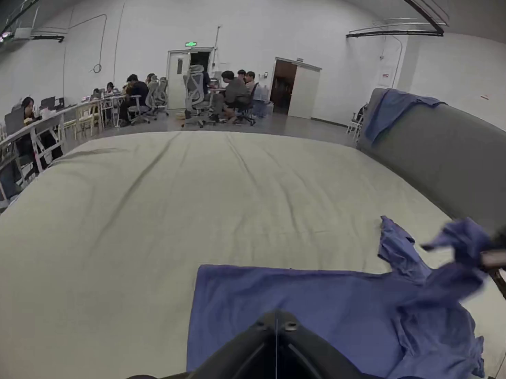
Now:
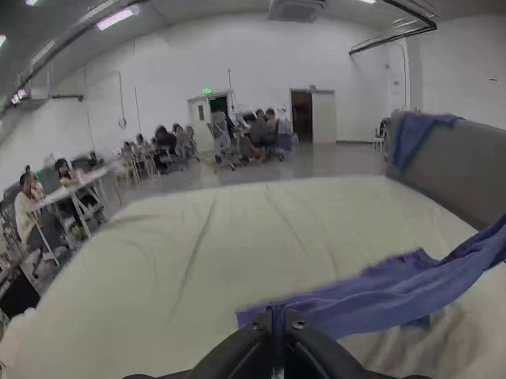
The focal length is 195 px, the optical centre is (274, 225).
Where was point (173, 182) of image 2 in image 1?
[137, 130]
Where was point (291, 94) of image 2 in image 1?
[276, 63]
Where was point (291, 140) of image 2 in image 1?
[266, 108]
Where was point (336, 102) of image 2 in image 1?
[320, 80]
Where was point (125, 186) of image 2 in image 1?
[88, 134]
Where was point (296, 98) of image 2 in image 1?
[280, 69]
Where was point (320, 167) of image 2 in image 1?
[290, 138]
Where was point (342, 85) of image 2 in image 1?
[330, 65]
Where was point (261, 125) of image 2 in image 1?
[239, 85]
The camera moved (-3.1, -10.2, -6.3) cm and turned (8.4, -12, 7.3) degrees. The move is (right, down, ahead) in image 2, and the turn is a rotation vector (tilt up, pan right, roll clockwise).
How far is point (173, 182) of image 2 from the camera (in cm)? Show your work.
Same point in image 1: (137, 130)
Lens distortion: too large to triangulate
Depth ≈ 342.9 cm
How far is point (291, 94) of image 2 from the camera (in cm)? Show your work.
Same point in image 1: (276, 63)
Lens distortion: too large to triangulate
Depth ≈ 582.5 cm
